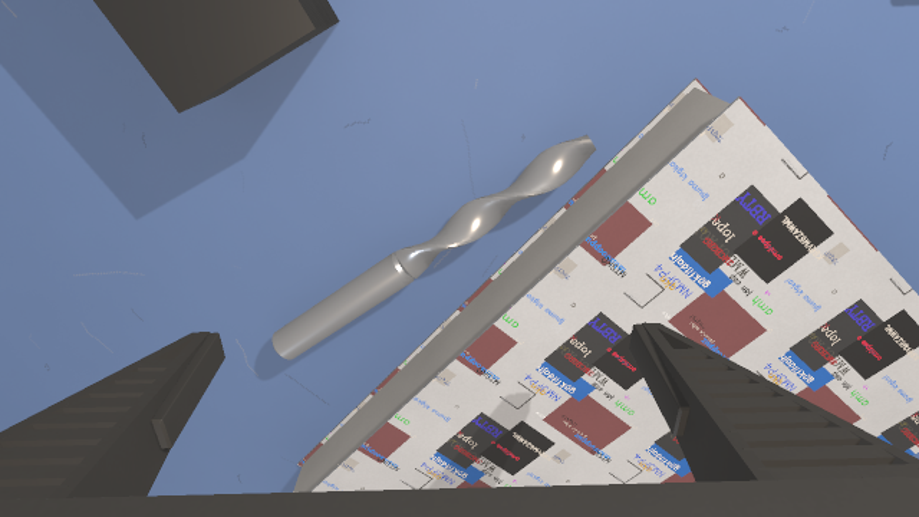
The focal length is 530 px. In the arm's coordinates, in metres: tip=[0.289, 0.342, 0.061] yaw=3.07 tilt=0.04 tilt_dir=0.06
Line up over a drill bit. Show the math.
Drill bit: pixel (420, 257)
Spot straight below the gripper: (438, 253)
Error right in the picture ≈ -0.006 m
Error up in the picture ≈ -0.001 m
Picture right, in the arm's axes = (cos(yaw), sin(yaw)) = (cos(3.07), sin(3.07)) = (-0.997, 0.072)
Picture up, in the arm's axes = (-sin(yaw), cos(yaw)) = (-0.072, -0.997)
Move = error right × picture right + error up × picture up = -0.006 × (-0.997, 0.072) + (-0.001) × (-0.072, -0.997) = (0.006, 0.001) m
Target = tip + move = (0.289, 0.342) + (0.006, 0.001) = (0.295, 0.343) m
Distance to move = √(0.006² + 0.001²) = 0.006 m
Lined up before the move (within 0.02 m)? 0.006 < 0.02, so yes
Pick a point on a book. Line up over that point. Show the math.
Book: pixel (616, 262)
Spot straight below the gripper: (438, 253)
Error right in the picture ≈ 0.052 m
Error up in the picture ≈ 0.009 m
Picture right, in the arm's axes = (cos(yaw), sin(yaw)) = (cos(3.07), sin(3.07)) = (-0.997, 0.072)
Picture up, in the arm's axes = (-sin(yaw), cos(yaw)) = (-0.072, -0.997)
Move = error right × picture right + error up × picture up = 0.052 × (-0.997, 0.072) + 0.009 × (-0.072, -0.997) = (-0.052, -0.005) m
Target = tip + move = (0.289, 0.342) + (-0.052, -0.005) = (0.237, 0.337) m
Distance to move = √((-0.052)² + (-0.005)²) = 0.052 m
Lined up before the move (within 0.02 m)? 0.052 ≥ 0.02, so no
